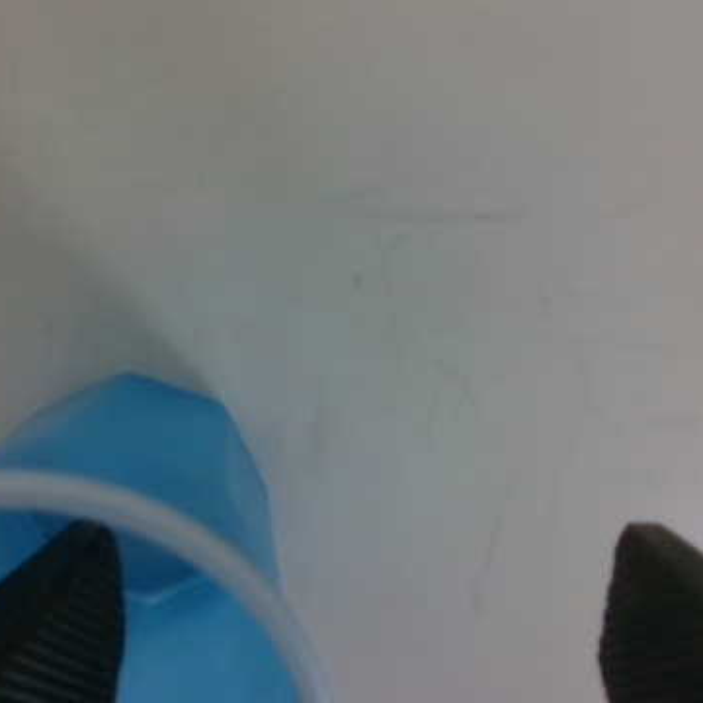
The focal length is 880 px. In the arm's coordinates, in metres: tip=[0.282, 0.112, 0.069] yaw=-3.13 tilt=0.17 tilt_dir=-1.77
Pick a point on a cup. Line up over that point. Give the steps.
Cup: pixel (172, 465)
Where the gripper would land: (339, 476)
Offset right in the picture ≈ -0.030 m
Offset up in the picture ≈ 0.007 m
Picture right, in the arm's axes = (cos(yaw), sin(yaw)) = (cos(-3.13), sin(-3.13)) = (-1.000, -0.012)
Picture up, in the arm's axes = (-sin(yaw), cos(yaw)) = (0.012, -1.000)
Move = offset right · picture right + offset up · picture up = -0.030 · (-1.000, -0.012) + 0.007 · (0.012, -1.000) = (0.030, -0.007) m
New position = tip + move = (0.282, 0.112) + (0.030, -0.007) = (0.312, 0.105) m
Length of the move = √(0.030² + (-0.007)²) = 0.031 m
Already lined up (within 0.02 m)? 0.031 ≥ 0.02, so no
